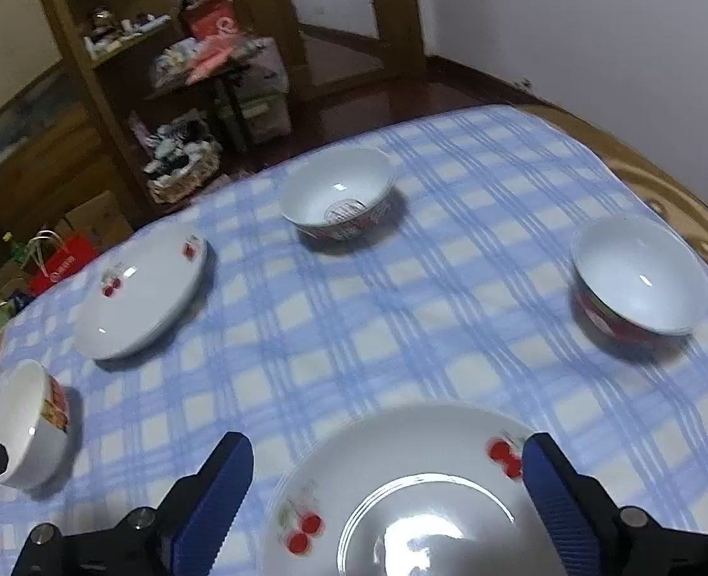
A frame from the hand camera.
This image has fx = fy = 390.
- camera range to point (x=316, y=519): 203 millimetres
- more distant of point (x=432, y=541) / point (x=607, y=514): point (x=432, y=541)
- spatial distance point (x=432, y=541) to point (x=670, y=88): 1269 millimetres
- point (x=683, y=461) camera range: 162 millimetres
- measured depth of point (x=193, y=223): 458 millimetres
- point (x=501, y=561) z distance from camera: 167 millimetres
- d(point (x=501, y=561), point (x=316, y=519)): 113 millimetres
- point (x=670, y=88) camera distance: 742 millimetres
